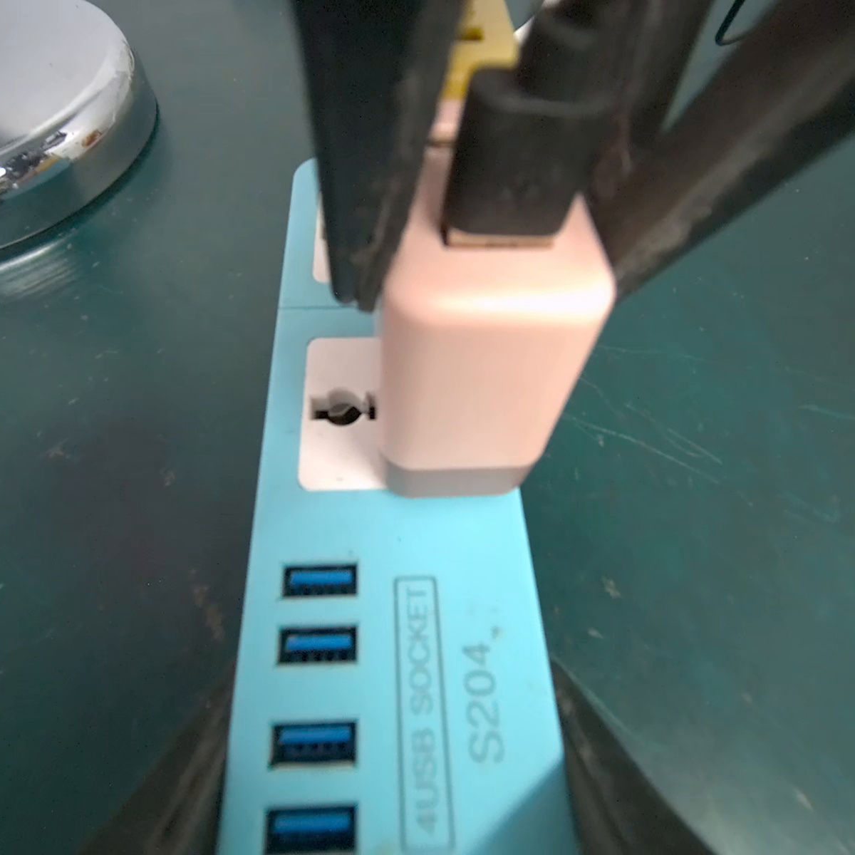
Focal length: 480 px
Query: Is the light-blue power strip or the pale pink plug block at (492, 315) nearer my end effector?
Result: The light-blue power strip
